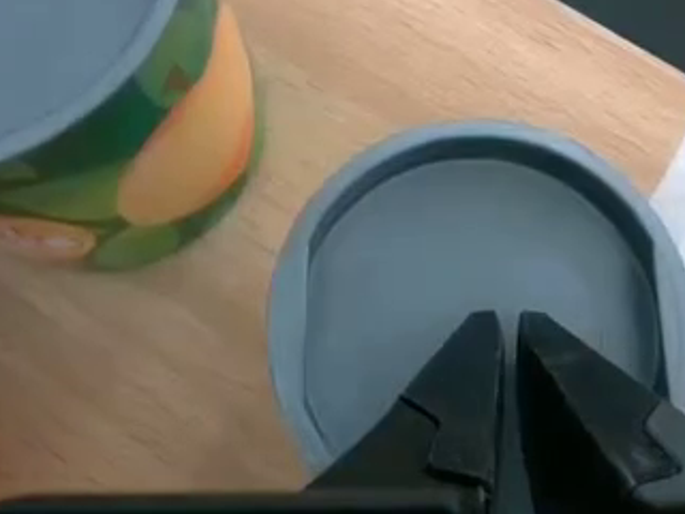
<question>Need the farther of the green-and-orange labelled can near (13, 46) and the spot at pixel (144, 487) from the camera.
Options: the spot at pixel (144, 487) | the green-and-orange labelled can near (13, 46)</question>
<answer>the spot at pixel (144, 487)</answer>
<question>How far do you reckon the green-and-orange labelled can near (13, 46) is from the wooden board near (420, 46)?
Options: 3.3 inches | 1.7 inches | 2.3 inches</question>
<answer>3.3 inches</answer>
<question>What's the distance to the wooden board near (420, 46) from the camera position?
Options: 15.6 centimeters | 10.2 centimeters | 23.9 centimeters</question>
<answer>15.6 centimeters</answer>
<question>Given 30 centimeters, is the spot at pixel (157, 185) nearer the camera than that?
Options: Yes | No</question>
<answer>Yes</answer>
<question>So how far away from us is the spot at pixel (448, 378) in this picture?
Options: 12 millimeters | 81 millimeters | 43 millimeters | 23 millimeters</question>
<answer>81 millimeters</answer>
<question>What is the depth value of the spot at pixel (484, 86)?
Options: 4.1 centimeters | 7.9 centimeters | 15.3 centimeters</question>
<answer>15.3 centimeters</answer>
